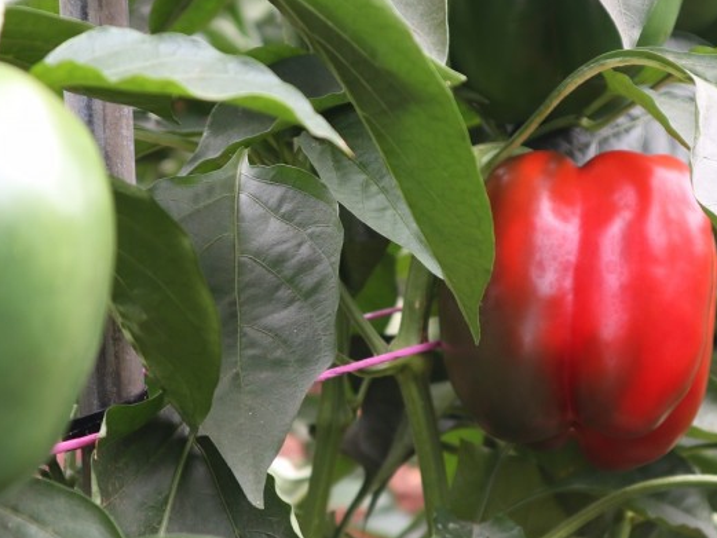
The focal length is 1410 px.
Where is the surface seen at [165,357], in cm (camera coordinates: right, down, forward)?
(-7, 3, 51)

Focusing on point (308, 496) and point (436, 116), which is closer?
point (436, 116)

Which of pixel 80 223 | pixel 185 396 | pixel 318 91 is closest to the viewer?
pixel 80 223

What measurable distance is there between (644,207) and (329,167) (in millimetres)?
191

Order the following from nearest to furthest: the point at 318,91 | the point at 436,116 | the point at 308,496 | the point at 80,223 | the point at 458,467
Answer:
the point at 80,223 < the point at 436,116 < the point at 318,91 < the point at 308,496 < the point at 458,467

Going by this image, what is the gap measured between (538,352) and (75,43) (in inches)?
14.3

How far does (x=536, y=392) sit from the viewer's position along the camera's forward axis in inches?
27.7

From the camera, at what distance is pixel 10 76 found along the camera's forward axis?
32 cm

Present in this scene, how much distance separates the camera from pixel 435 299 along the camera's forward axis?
801 mm

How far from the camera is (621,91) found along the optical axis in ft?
2.18

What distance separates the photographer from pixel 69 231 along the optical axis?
0.31 metres

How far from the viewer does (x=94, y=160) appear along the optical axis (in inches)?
12.7

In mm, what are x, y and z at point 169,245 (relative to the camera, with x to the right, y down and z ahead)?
(-64, -8, 476)

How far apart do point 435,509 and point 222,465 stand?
0.55 ft

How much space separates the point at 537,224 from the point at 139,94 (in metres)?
0.24

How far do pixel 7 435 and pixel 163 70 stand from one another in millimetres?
110

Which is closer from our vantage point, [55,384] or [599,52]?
[55,384]

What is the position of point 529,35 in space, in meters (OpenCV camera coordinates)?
(0.09, -0.13, 0.77)

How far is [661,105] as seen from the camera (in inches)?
25.2

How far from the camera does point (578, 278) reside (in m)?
0.69

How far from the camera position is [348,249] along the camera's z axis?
85 cm

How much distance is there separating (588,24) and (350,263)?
0.67 ft

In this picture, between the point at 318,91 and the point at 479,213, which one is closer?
the point at 479,213
